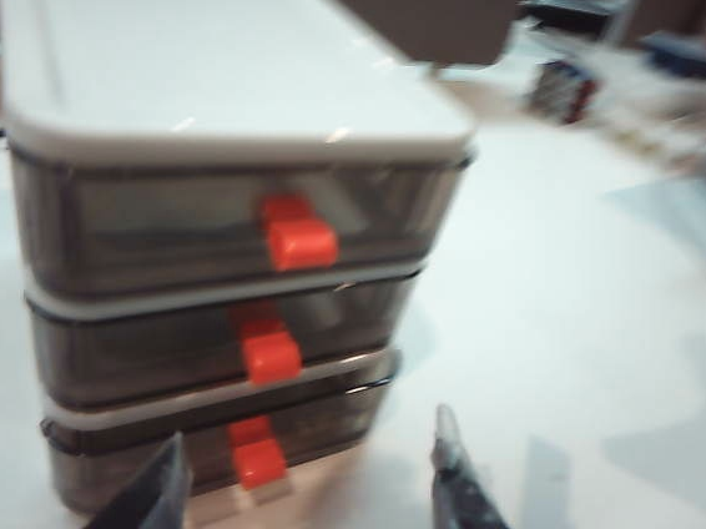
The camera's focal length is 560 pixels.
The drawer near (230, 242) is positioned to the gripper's left.
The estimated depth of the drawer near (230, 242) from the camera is 6.5 inches.
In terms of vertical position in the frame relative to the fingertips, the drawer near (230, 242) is further up.
